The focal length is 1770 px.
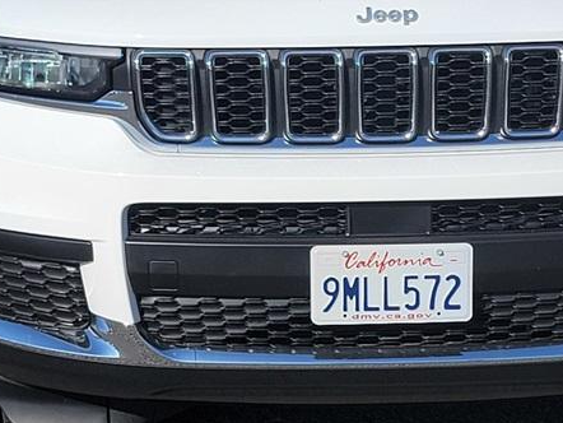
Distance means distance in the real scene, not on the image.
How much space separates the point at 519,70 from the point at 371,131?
0.33m

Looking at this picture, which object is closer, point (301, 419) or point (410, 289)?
point (410, 289)

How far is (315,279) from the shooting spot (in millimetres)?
3560

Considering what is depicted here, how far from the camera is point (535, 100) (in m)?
3.61

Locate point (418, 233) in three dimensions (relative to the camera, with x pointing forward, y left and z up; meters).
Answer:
(3.54, -0.27, -0.04)

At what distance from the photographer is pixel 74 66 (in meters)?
3.67

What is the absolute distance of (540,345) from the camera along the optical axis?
3.65 m

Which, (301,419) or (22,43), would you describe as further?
(301,419)

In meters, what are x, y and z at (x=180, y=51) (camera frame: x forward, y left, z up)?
(3.60, 0.21, 0.33)

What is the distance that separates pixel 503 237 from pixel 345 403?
0.50 meters

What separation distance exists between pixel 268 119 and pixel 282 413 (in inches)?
49.9

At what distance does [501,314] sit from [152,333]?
0.72 metres

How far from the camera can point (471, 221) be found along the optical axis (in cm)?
356

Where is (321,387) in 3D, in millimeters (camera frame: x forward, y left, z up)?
(3677, -83, -364)

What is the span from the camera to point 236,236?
11.7 ft

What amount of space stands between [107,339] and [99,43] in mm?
609

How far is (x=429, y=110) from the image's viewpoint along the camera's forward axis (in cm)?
359

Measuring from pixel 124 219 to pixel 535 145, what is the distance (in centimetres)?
85

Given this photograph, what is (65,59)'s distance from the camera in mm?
3682

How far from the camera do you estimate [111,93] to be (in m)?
3.65
